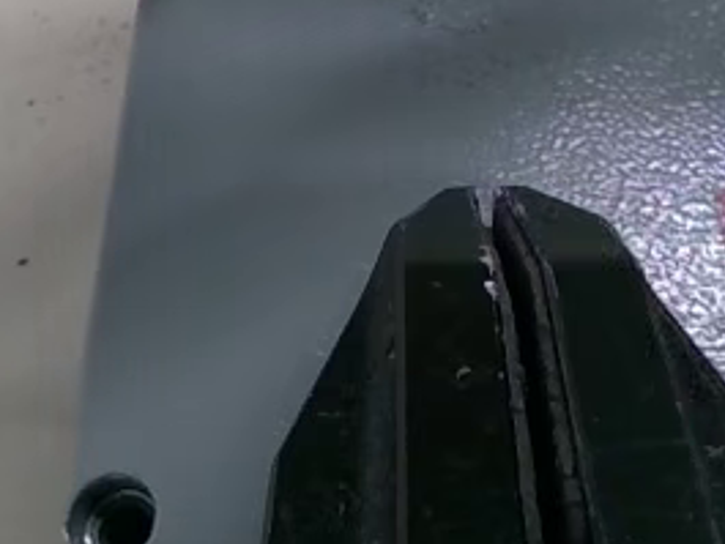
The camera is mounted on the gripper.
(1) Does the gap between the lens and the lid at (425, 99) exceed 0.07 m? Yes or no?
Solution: Yes
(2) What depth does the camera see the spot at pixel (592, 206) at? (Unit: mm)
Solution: 105 mm
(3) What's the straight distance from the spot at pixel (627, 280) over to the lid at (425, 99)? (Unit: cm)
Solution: 3.7 cm
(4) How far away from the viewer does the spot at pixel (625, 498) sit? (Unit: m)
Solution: 0.062 m
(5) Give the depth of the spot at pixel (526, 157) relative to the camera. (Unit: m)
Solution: 0.108 m
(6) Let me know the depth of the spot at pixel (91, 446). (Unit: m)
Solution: 0.097 m
